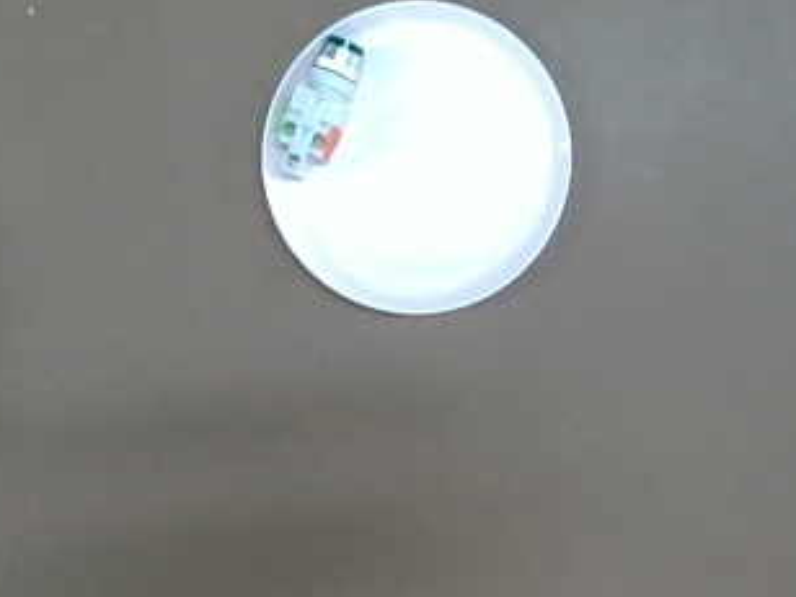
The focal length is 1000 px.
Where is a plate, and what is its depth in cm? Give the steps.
Position in the image: (435, 200)
Edge pixels: (416, 1), (416, 314)
Size in pixels = 314 - 1 = 313 px
Physical size ~ 18.5 cm
Depth = focal length * physical size / size in pixels = 1000 * 18.5 / 313 = 59.1 cm
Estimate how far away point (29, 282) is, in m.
0.627
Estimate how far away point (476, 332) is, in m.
0.623
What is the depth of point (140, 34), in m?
0.606
